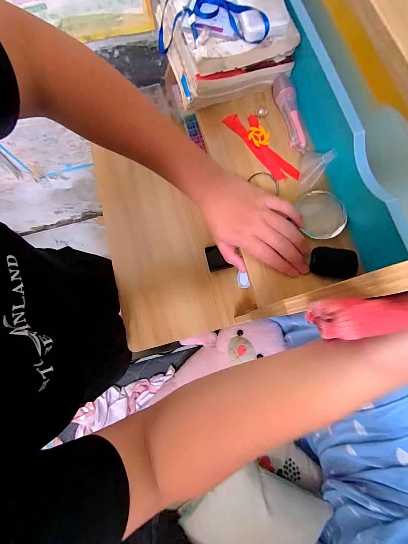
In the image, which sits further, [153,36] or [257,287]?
[153,36]

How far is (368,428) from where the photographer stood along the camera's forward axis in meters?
0.455

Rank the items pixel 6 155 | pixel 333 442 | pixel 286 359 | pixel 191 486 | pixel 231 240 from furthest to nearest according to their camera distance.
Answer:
pixel 6 155 > pixel 333 442 > pixel 231 240 > pixel 191 486 > pixel 286 359

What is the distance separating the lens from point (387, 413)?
1.353 ft

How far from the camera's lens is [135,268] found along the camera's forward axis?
1.054 meters

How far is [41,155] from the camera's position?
994 millimetres

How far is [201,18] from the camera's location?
37.7cm

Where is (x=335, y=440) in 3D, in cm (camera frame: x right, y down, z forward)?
(31.4, 40.3, 57.6)

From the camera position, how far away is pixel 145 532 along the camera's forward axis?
78.4 centimetres

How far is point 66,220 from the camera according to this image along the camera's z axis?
1.468 m

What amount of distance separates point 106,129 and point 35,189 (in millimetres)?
1122

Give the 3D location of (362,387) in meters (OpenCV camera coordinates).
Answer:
(0.112, 0.081, 0.170)

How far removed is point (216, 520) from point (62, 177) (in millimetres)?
1455

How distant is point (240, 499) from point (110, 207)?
1113mm

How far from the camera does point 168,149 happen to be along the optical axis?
1.054 feet

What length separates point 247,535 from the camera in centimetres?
68.7

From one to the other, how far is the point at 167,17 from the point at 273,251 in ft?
1.569

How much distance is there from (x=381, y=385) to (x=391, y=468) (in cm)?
42.0

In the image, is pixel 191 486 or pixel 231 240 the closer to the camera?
pixel 191 486

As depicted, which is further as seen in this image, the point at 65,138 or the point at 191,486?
the point at 65,138

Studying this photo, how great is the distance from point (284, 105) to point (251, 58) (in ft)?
0.286

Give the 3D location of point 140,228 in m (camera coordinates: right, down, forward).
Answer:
(-0.266, -0.179, 1.001)

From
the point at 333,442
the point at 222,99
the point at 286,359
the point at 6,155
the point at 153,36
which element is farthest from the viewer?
the point at 6,155
